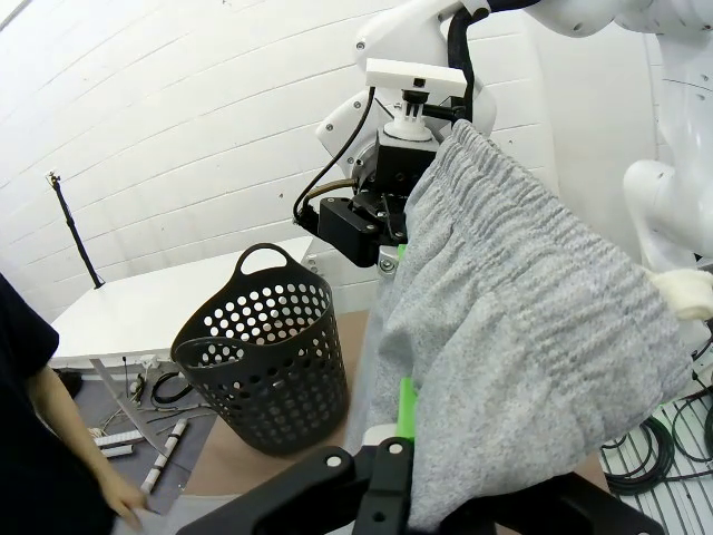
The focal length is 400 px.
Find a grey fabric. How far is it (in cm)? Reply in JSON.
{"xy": [538, 344], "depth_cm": 8.2}
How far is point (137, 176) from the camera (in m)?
1.815
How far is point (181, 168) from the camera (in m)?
1.775
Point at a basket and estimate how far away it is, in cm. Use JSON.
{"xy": [259, 350], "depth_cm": 44.4}
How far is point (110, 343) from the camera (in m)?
1.064
